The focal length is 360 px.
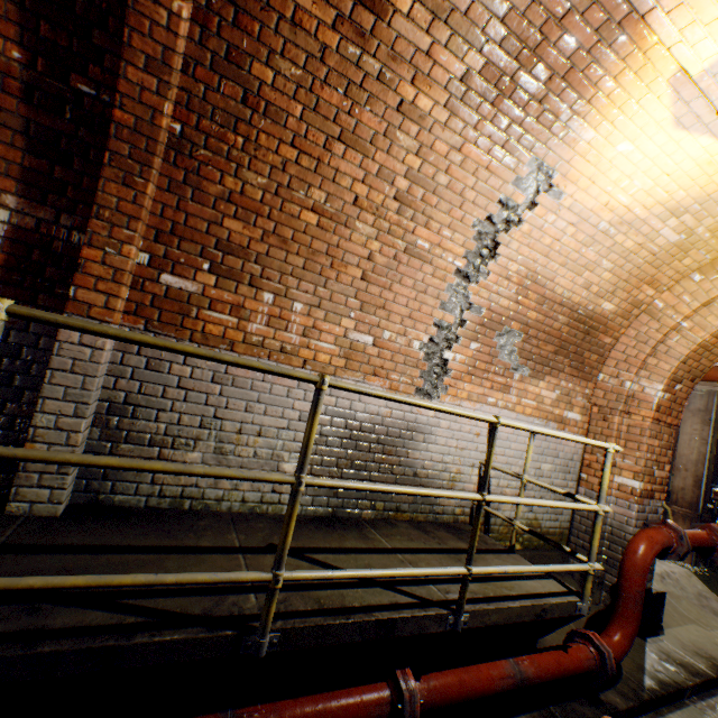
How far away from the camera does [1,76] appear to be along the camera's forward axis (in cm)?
212

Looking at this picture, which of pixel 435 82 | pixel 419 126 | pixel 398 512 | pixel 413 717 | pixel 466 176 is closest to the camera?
pixel 413 717

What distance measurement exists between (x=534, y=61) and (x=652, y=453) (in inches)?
182

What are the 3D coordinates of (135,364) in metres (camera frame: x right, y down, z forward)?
(-1.65, 0.04, 2.64)

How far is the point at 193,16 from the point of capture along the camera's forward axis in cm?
218

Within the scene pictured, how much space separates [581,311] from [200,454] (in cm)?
452

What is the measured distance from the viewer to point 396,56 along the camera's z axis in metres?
2.45

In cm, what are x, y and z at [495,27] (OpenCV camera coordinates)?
(89, -216, 233)

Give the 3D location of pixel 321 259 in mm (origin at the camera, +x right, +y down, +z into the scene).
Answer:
(-328, -867, 3137)

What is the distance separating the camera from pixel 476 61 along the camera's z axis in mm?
2494

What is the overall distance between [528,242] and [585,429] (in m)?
2.92

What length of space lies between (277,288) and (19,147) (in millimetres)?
1794

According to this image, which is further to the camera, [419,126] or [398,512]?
[398,512]

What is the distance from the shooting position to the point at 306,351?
320cm

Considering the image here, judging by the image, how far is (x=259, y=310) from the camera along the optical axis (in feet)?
9.84

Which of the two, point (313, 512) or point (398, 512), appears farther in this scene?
point (398, 512)

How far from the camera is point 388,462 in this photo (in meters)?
3.64

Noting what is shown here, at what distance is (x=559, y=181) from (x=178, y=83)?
314 cm

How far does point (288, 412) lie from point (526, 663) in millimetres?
2618

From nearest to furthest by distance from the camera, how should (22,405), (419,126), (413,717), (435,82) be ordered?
(413,717)
(22,405)
(435,82)
(419,126)

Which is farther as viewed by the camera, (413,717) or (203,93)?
(203,93)

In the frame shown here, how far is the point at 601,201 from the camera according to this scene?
346 cm

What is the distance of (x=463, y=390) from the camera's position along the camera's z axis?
4023 millimetres
